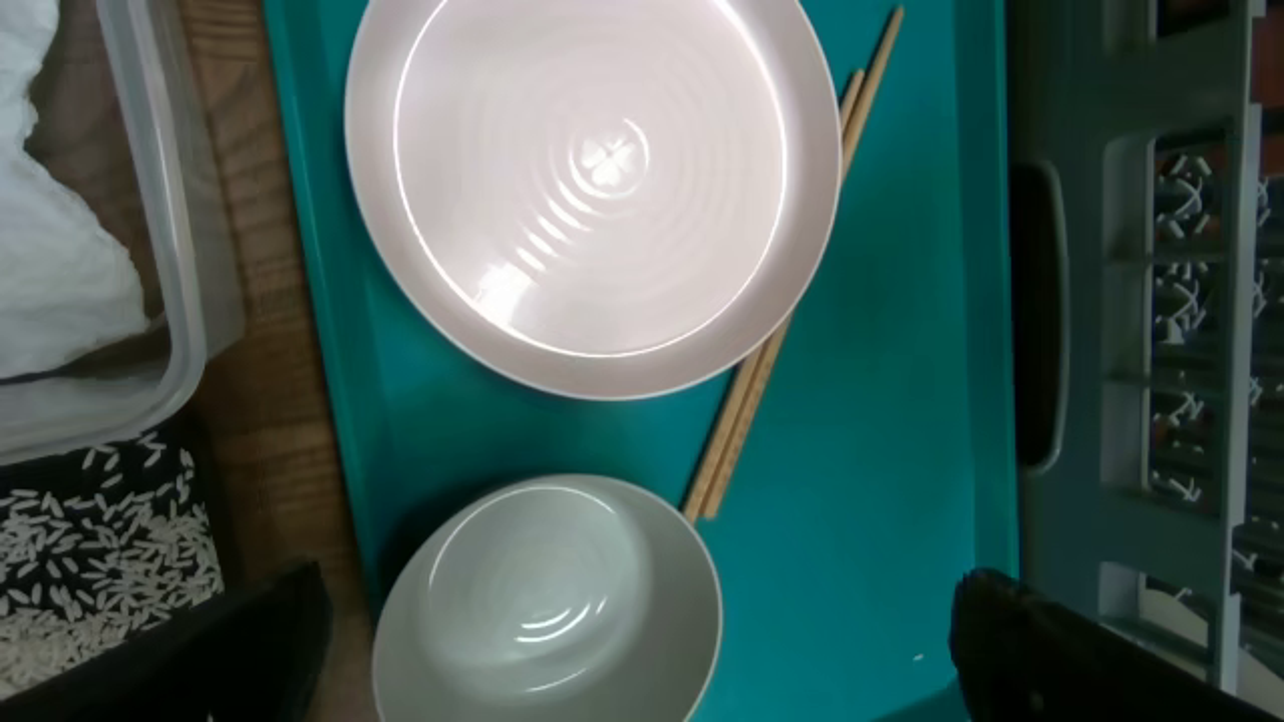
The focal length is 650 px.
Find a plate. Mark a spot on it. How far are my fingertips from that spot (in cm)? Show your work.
Where the fingertips would meet: pixel (639, 593), depth ≈ 9.5 cm
Plate: pixel (594, 147), depth ≈ 25.4 cm
Ahead = object depth - fingertip depth = 25.4 - 9.5 = 15.9 cm
Right of the fingertips ≈ -1.9 cm
Down from the fingertips ≈ -11.8 cm
Straight-line distance = √(ahead² + right² + down²) = √(15.9² + (-1.9)² + (-11.8)²) = 19.9 cm
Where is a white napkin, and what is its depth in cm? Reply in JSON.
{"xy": [69, 277], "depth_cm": 19.8}
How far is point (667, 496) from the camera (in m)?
0.283
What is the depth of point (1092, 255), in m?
0.293
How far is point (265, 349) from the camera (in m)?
0.227
